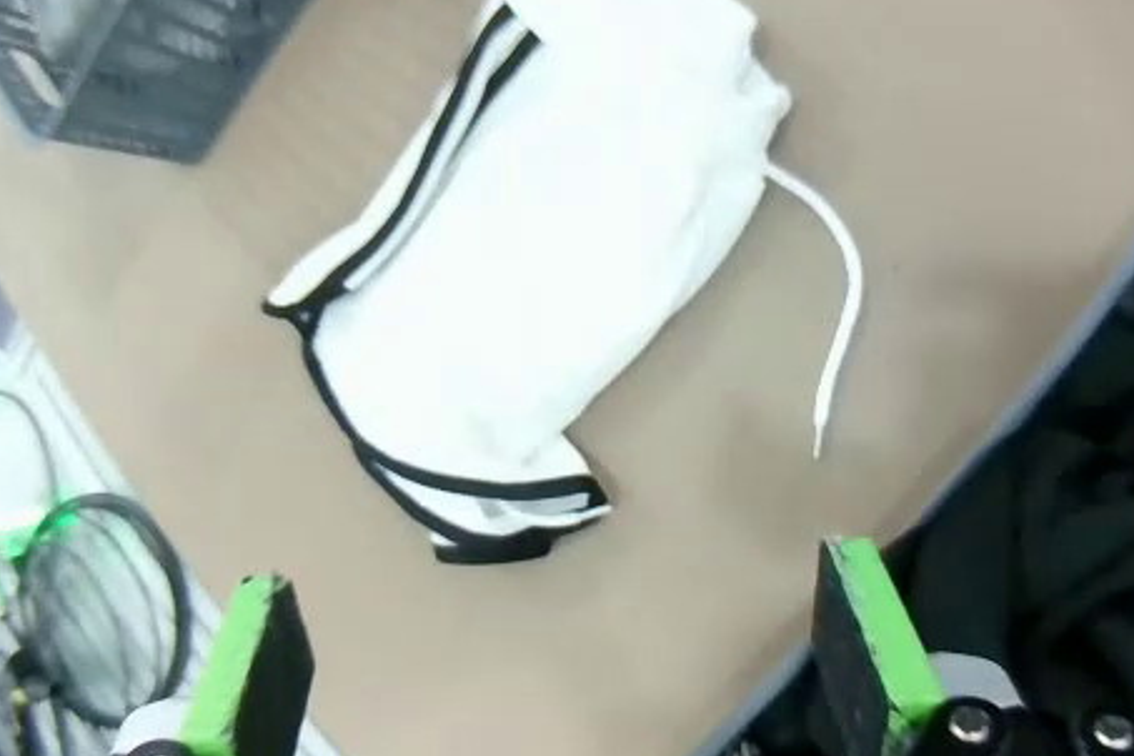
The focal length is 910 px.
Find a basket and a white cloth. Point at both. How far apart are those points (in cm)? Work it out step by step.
Basket: at (158, 73), depth ≈ 45.8 cm
White cloth: at (577, 186), depth ≈ 41.2 cm
Offset across the image ≈ 25.3 cm
Depth offset = 45.8 − 41.2 = 4.6 cm
Total distance = √(offset across the image² + depth offset²) = √(25.3² + 4.6²) = 25.7 cm
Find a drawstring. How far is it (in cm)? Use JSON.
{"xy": [777, 173], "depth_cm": 39.3}
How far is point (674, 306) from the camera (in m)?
0.405
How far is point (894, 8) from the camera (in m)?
0.387
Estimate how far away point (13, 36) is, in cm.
51.6
